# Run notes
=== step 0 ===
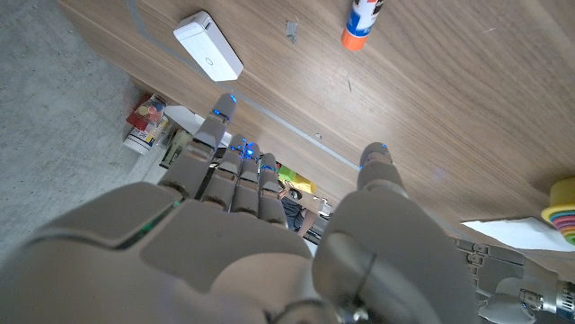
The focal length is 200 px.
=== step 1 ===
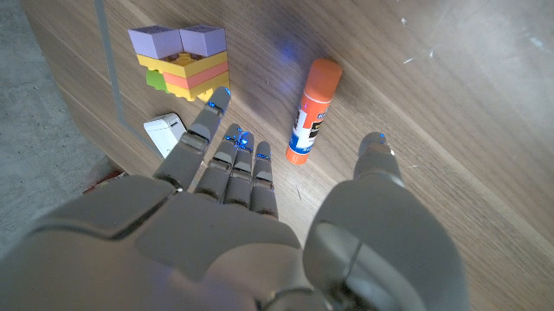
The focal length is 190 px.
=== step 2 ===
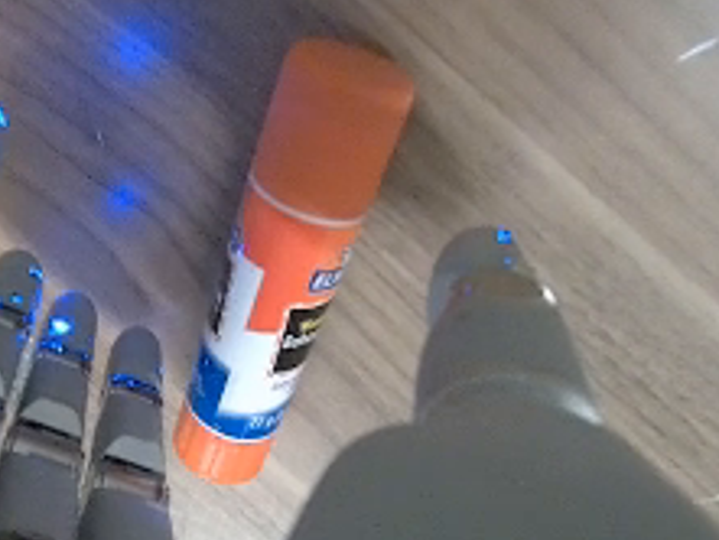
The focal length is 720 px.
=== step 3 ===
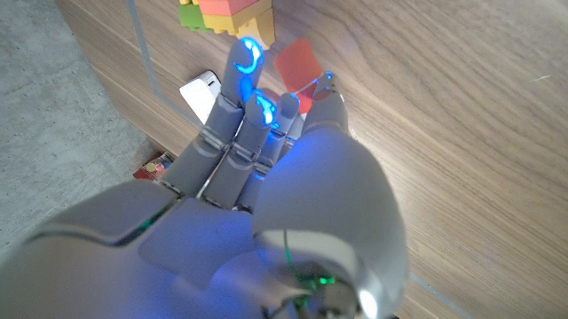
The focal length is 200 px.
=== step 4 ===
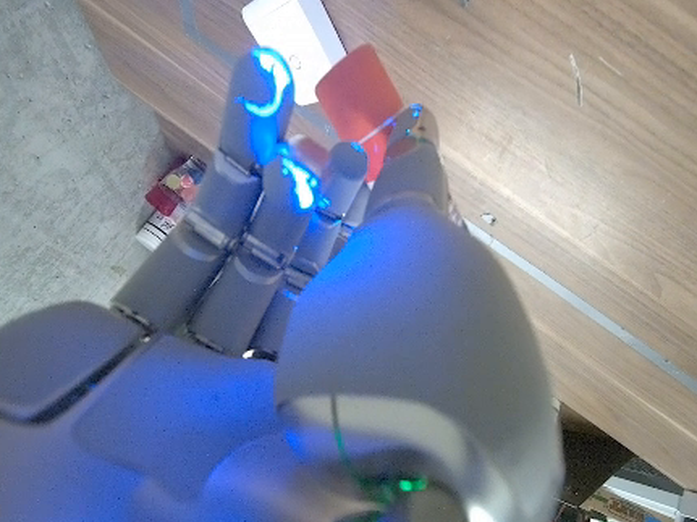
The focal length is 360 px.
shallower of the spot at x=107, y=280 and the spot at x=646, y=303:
The spot at x=646, y=303.
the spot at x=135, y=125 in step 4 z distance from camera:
781 mm.
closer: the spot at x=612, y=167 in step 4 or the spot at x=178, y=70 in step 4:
The spot at x=612, y=167 in step 4.
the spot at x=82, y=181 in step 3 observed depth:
681 mm.
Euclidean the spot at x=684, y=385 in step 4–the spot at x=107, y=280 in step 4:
1274 mm.
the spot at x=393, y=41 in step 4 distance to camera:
311 mm.
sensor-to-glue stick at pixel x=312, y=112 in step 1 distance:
181 mm.
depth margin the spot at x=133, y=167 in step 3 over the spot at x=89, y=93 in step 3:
341 mm.
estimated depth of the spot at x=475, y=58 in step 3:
149 mm.
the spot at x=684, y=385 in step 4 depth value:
463 mm.
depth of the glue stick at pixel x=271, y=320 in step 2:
167 mm.
